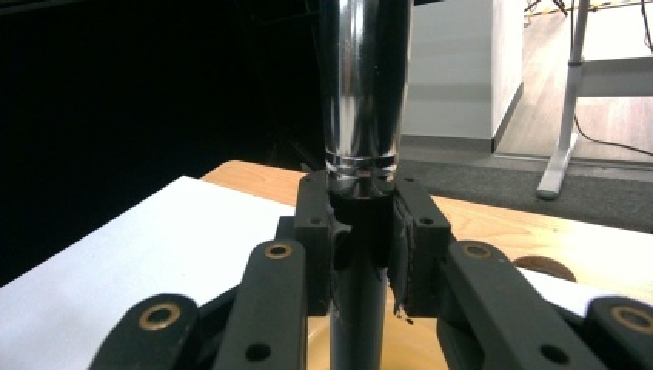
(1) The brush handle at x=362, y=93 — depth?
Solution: about 3.0 in
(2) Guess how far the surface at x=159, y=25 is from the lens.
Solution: about 36.2 in
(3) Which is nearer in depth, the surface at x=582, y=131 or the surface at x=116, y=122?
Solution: the surface at x=116, y=122
